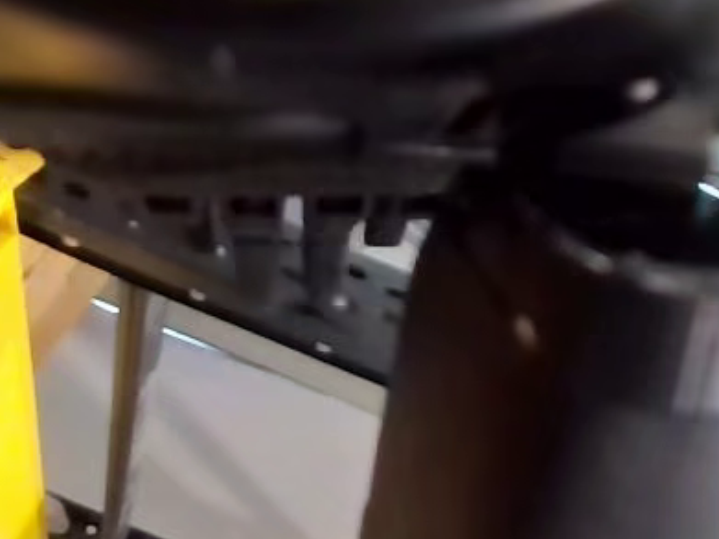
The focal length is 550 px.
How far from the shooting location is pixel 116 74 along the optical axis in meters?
0.050

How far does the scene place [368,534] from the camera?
0.242 ft

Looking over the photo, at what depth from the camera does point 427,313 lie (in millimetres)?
64

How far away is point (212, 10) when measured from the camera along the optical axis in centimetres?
4.8

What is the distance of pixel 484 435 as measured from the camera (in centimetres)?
5.5

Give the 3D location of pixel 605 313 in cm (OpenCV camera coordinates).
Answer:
(2.0, 0.4, 4.6)

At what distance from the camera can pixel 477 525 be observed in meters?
0.055

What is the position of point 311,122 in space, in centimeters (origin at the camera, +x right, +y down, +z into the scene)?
(-0.5, -1.4, 5.4)

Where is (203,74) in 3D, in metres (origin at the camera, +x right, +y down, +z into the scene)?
(-0.014, -0.018, 0.050)

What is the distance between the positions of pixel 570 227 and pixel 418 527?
0.037 m

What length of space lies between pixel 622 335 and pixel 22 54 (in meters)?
0.057

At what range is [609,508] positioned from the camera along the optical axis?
0.159 feet

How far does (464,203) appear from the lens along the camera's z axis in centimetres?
6.0

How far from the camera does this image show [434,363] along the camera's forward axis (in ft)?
0.201

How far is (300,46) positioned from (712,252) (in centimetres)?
4.2

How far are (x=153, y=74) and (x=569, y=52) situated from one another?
0.122ft

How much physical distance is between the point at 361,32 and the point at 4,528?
17.14 inches

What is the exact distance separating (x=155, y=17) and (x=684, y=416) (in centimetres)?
5.5
